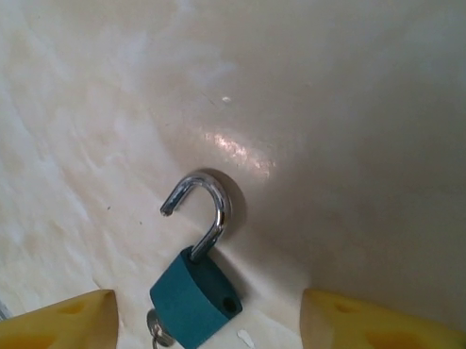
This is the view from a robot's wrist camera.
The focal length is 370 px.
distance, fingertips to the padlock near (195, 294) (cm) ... 1.3
